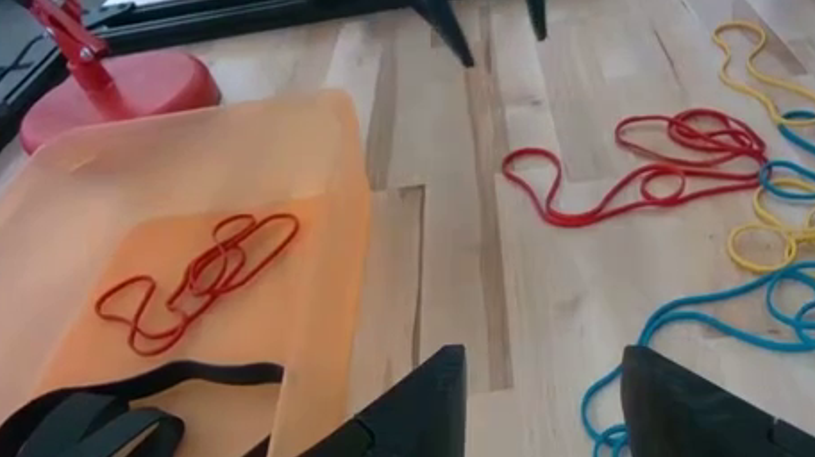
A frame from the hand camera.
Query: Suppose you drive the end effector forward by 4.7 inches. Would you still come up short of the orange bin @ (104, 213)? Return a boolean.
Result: true
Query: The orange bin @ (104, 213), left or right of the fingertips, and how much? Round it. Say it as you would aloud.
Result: left: ten inches
